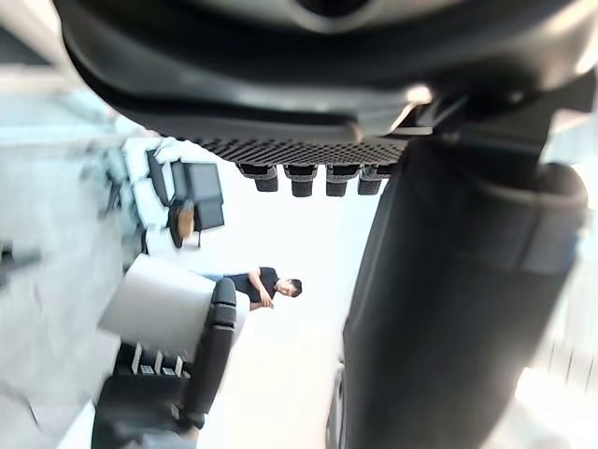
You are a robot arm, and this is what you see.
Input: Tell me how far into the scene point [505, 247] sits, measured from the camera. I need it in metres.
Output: ~0.045 m
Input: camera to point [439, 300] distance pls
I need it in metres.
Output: ~0.051 m
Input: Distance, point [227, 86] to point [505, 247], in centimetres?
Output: ~5.1 cm
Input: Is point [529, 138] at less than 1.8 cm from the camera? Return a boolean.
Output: false
